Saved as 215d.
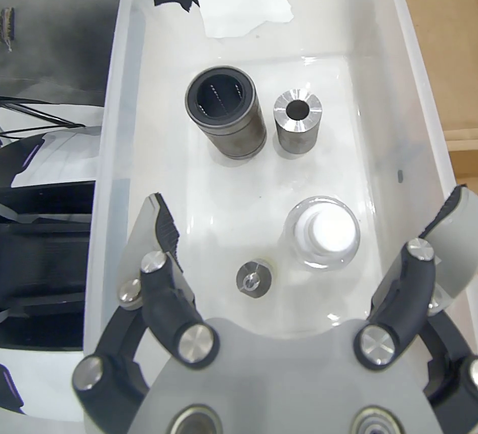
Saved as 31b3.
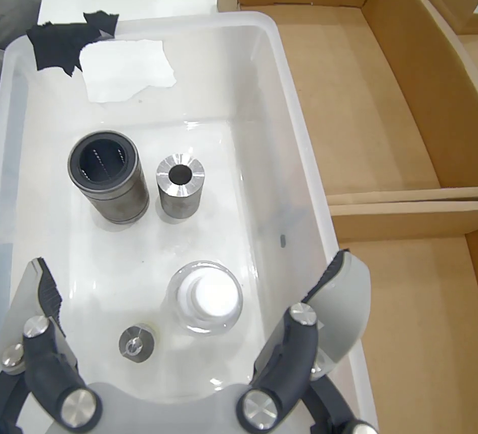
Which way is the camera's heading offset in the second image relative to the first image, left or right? right
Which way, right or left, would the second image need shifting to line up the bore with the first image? right
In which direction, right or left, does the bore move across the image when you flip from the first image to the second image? left
